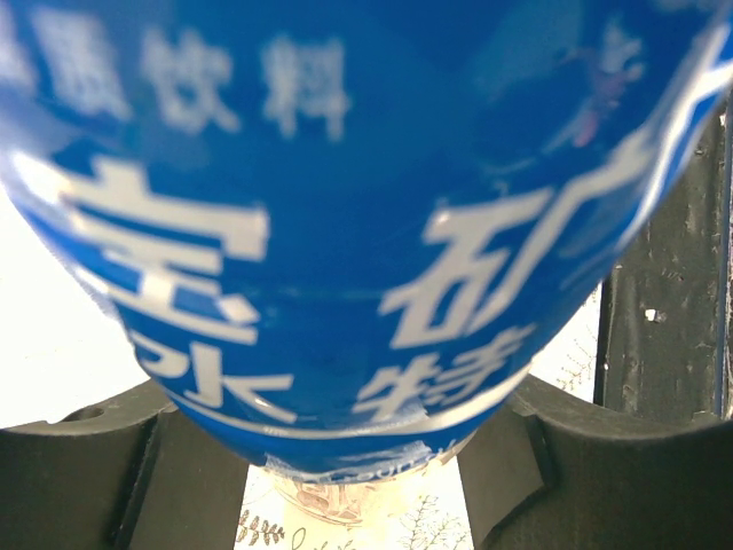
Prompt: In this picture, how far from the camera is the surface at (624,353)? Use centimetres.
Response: About 21.6cm.

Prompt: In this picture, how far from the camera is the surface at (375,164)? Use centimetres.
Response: About 4.0cm.

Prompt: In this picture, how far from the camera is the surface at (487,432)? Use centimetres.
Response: About 9.2cm.

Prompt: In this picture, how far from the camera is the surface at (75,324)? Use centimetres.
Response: About 17.4cm.

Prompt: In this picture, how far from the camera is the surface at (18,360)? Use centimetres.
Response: About 17.0cm.

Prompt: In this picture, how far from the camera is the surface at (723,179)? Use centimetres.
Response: About 23.0cm.

